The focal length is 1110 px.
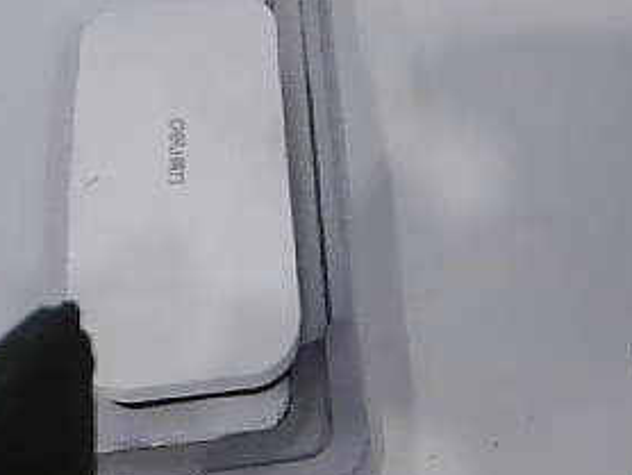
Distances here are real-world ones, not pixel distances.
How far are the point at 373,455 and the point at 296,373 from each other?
0.102ft

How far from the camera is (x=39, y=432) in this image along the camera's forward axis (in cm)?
10.6

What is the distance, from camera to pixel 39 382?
0.107m

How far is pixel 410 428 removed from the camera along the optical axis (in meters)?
0.317

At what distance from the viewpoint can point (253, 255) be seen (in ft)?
0.988

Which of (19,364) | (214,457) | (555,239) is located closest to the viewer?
(19,364)

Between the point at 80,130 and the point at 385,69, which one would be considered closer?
the point at 80,130

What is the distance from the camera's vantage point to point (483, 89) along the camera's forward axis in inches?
14.72

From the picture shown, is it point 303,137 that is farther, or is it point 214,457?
point 303,137

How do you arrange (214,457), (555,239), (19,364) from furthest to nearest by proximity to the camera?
(555,239)
(214,457)
(19,364)

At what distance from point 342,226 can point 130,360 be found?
8.3cm

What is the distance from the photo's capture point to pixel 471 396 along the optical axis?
0.320m

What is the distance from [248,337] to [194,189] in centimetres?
4.6

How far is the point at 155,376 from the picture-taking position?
0.950 ft

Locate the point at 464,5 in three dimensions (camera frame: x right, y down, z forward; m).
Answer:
(0.053, -0.083, 0.394)

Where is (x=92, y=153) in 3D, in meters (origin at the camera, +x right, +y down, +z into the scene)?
(-0.064, -0.024, 0.321)

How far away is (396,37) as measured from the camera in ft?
1.270

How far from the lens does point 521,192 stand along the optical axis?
13.91 inches

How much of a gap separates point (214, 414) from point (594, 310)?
11.5 centimetres

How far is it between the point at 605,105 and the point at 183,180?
148mm

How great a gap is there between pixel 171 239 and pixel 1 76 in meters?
0.115

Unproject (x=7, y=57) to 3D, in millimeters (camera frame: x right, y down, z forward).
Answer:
(-105, -61, 383)
